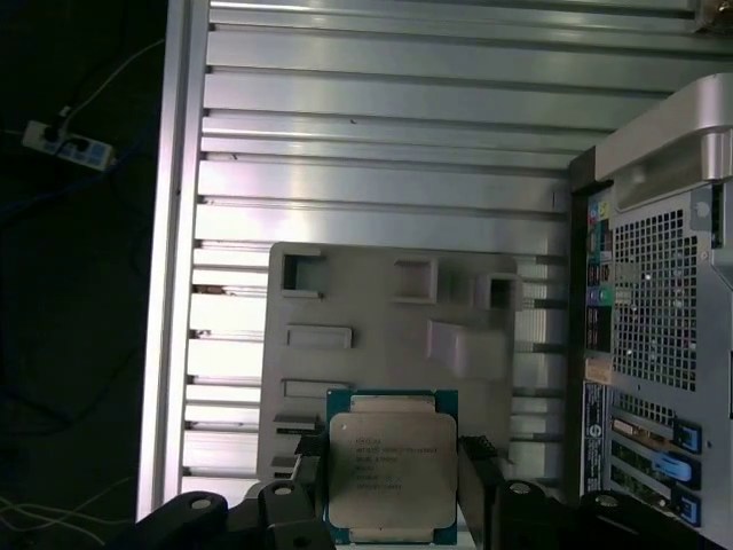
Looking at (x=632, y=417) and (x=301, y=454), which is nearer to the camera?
(x=301, y=454)

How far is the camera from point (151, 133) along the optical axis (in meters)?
1.229

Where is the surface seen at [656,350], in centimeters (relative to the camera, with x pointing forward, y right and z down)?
(29.7, 19.2, 4.6)

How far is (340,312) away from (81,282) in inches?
42.88

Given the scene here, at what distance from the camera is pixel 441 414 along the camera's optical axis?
149 millimetres

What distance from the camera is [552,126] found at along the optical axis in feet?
1.357

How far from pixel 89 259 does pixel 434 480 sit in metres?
1.307

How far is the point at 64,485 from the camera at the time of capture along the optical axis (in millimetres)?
1191

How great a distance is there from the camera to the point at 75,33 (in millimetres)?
1241

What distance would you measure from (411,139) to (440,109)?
3.8 cm

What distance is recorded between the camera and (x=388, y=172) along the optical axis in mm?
408

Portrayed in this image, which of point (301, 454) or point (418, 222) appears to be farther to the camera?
point (418, 222)

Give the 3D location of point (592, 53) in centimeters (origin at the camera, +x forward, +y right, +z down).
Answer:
(41.8, 21.1, -21.2)

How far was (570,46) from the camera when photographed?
418mm

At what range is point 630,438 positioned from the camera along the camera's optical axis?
344 mm

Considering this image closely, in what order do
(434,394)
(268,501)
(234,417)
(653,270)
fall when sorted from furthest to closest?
(234,417), (653,270), (434,394), (268,501)

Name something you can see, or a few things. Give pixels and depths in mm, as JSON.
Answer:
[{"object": "cpu", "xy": [387, 464], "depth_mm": 144}]

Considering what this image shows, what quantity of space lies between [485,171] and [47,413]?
1309 millimetres
